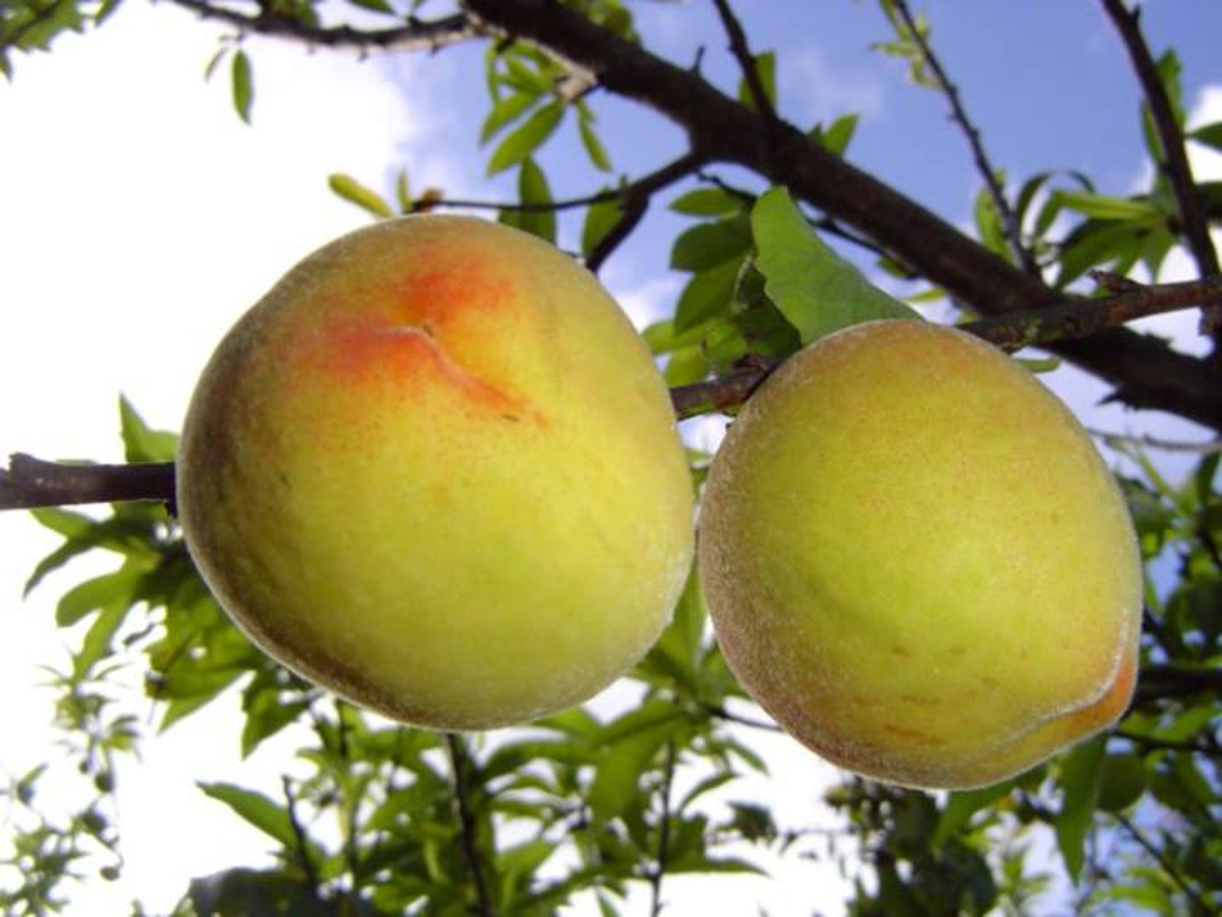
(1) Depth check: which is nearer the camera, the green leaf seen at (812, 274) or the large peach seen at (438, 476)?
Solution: The large peach is the nearer one.
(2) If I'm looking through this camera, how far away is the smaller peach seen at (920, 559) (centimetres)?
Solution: Roughly 22.4 cm from the viewpoint.
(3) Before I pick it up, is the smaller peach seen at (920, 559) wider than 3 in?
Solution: no
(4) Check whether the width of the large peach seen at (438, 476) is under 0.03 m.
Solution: no
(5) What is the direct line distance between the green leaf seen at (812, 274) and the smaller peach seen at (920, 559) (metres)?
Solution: Just about 0.059 m.
